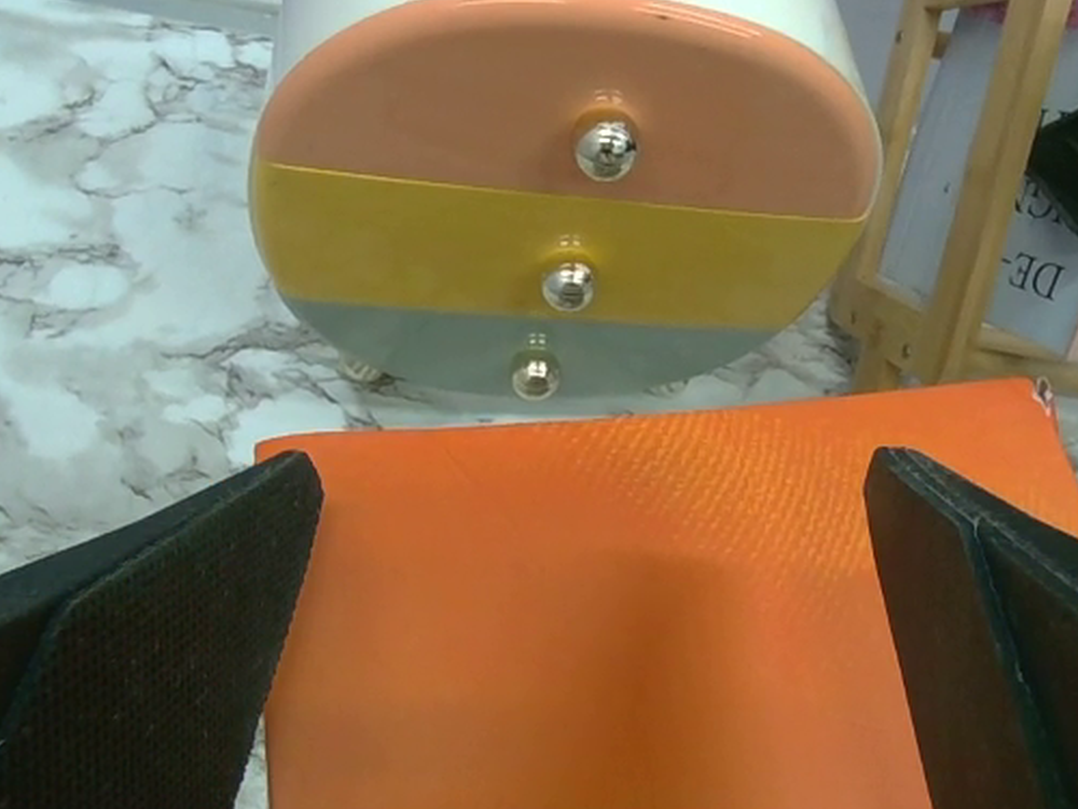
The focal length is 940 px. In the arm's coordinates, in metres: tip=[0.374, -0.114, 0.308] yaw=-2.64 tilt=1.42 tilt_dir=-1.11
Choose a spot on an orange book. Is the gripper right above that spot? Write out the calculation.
Orange book: at (665, 559)
Going straight down, the gripper lands at: (559, 529)
Gap right in the image ≈ 0.020 m
Gap up in the image ≈ -0.004 m
Image right, in the arm's axes = (cos(yaw), sin(yaw)) = (cos(-2.64), sin(-2.64)) = (-0.877, -0.481)
Image up, in the arm's axes = (-sin(yaw), cos(yaw)) = (0.481, -0.877)
Move = gap right × image right + gap up × image up = 0.020 × (-0.877, -0.481) + (-0.004) × (0.481, -0.877) = (-0.019, -0.006) m
Goal = tip + move = (0.374, -0.114) + (-0.019, -0.006) = (0.355, -0.120) m
Length of the move = √((-0.019)² + (-0.006)²) = 0.01992 m
Lined up (within 0.02 m)? 0.01992 < 0.02, so yes
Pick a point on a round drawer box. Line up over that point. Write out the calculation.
Round drawer box: at (565, 147)
Going straight down, the gripper lands at: (559, 529)
Gap right in the image ≈ 0.008 m
Gap up in the image ≈ 0.154 m
Image right, in the arm's axes = (cos(yaw), sin(yaw)) = (cos(-2.64), sin(-2.64)) = (-0.877, -0.481)
Image up, in the arm's axes = (-sin(yaw), cos(yaw)) = (0.481, -0.877)
Move = gap right × image right + gap up × image up = 0.008 × (-0.877, -0.481) + 0.154 × (0.481, -0.877) = (0.067, -0.139) m
Goal = tip + move = (0.374, -0.114) + (0.067, -0.139) = (0.441, -0.253) m
Length of the move = √(0.067² + (-0.139)²) = 0.154 m
Already lined up (within 0.02 m)? 0.154 ≥ 0.02, so no
